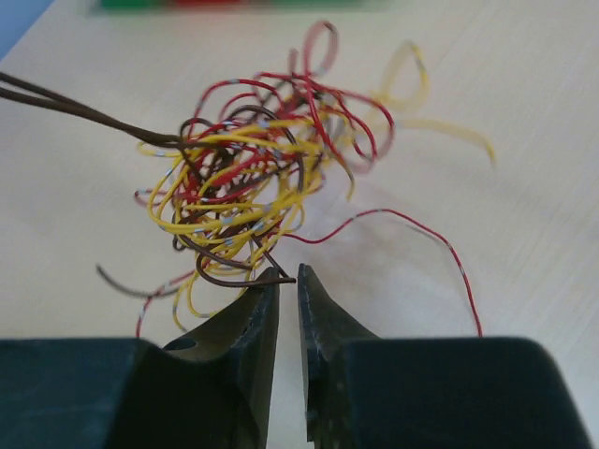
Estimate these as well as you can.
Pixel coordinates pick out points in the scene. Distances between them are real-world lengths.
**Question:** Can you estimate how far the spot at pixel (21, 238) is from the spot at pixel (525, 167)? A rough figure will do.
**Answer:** They're about 39 centimeters apart.

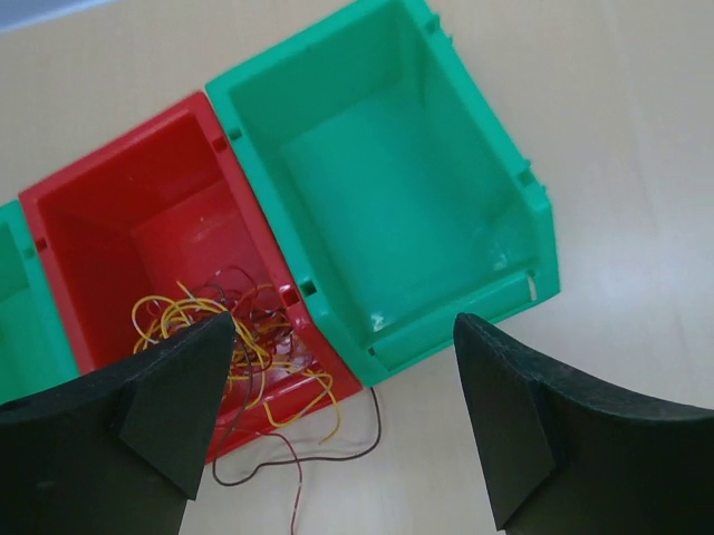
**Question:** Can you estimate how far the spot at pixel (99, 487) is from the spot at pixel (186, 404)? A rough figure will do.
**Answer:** They're about 4 centimeters apart.

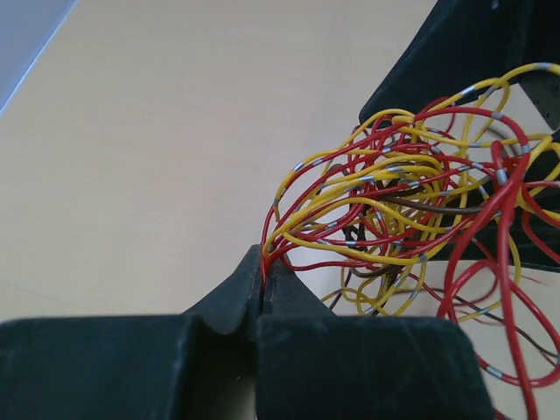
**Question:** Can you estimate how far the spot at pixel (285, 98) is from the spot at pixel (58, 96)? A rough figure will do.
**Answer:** They're about 32 centimeters apart.

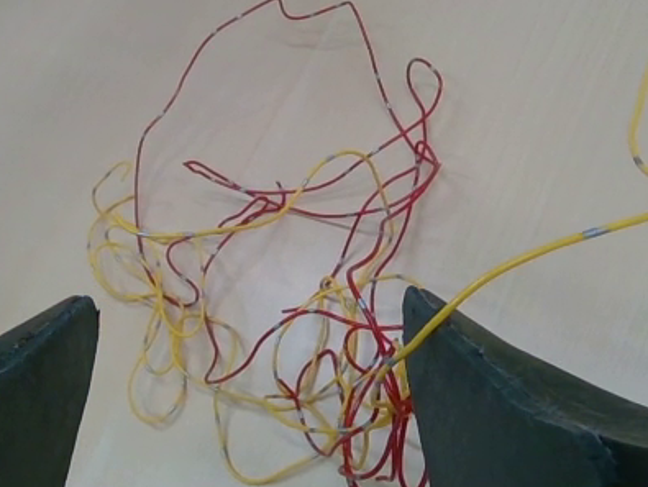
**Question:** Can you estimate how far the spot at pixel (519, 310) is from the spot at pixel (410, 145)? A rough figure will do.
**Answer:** They're about 9 centimeters apart.

